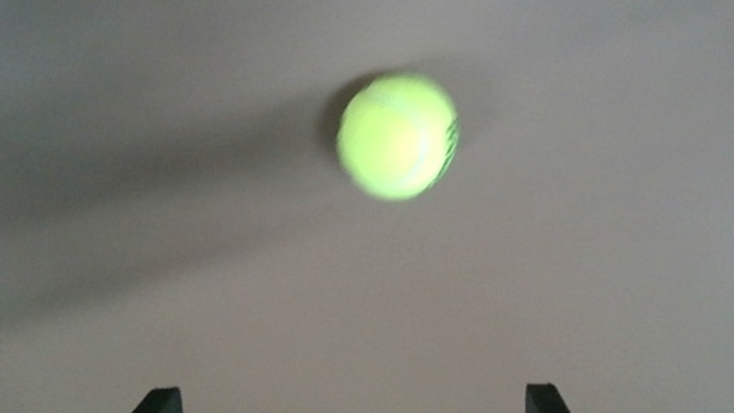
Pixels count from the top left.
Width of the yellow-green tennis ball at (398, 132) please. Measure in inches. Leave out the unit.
2.8

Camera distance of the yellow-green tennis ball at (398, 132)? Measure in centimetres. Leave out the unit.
30.4

